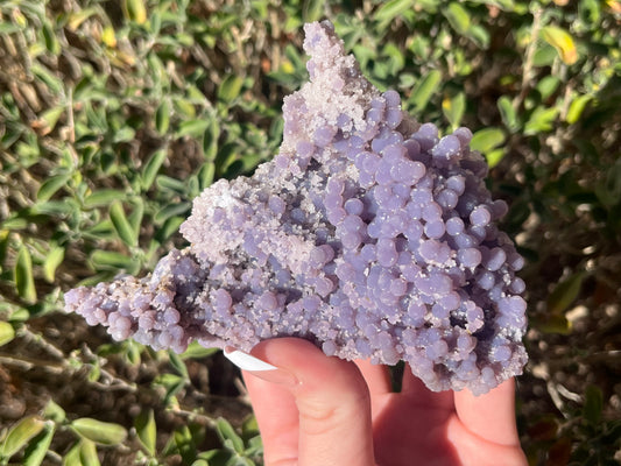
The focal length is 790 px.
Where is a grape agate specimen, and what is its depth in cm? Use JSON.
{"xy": [341, 246], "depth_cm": 19.7}
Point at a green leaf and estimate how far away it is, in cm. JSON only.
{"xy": [99, 431], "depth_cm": 25.2}
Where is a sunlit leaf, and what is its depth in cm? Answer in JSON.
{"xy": [25, 276], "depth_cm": 25.6}
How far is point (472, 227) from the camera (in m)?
0.188
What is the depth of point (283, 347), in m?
0.192
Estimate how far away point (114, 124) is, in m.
0.279
